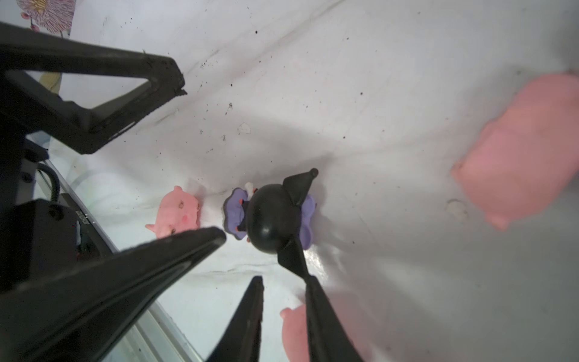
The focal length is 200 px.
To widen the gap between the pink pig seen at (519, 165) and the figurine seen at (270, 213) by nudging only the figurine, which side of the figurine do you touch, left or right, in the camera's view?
right
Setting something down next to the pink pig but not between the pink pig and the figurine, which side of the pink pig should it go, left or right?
right
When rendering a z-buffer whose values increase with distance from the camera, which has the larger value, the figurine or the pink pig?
the figurine
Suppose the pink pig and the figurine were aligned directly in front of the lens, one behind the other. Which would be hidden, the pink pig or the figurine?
the figurine
